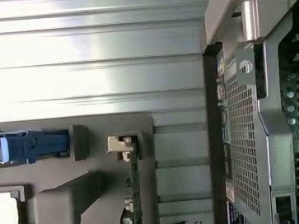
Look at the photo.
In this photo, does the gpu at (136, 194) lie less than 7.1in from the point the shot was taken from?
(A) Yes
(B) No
B
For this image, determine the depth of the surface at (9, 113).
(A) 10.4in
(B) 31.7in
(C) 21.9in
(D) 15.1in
D
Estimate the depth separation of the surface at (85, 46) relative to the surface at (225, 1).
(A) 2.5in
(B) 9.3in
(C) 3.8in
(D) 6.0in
D
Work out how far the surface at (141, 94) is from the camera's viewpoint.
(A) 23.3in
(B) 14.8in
B
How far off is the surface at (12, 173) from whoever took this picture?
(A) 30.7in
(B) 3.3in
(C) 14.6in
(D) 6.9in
C
